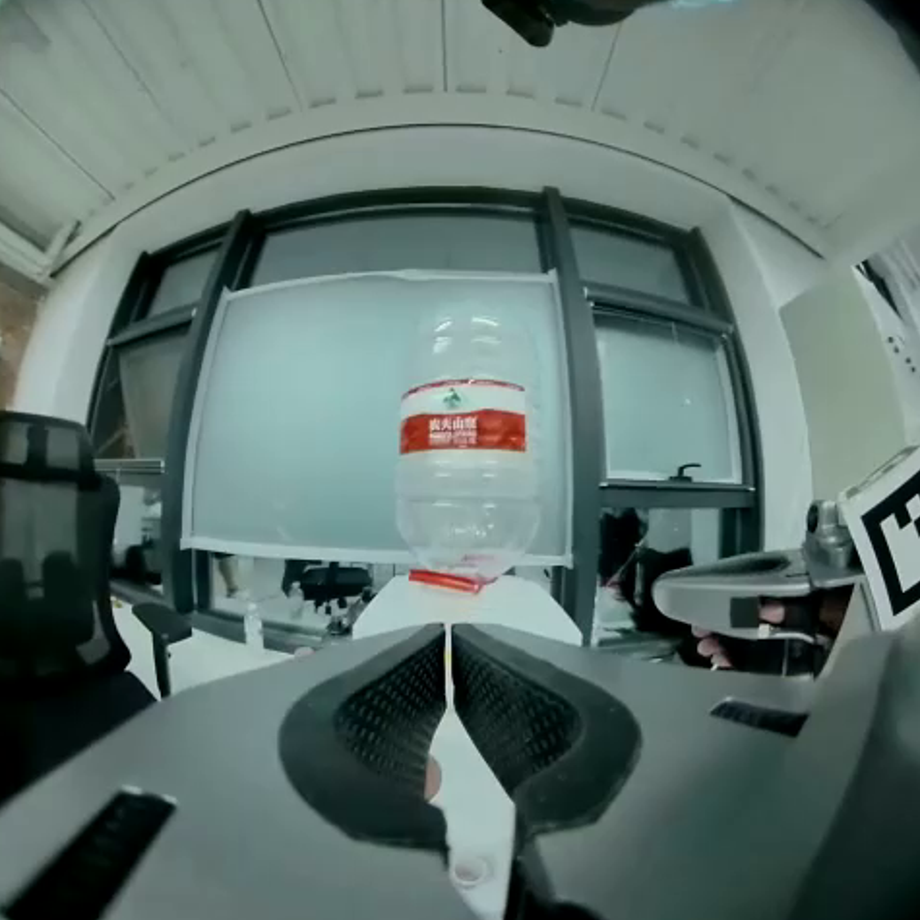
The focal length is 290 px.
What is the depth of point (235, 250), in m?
1.088
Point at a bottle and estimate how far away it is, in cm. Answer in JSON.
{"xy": [467, 483], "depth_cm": 38.4}
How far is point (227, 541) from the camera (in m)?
1.052
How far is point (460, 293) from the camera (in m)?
1.088
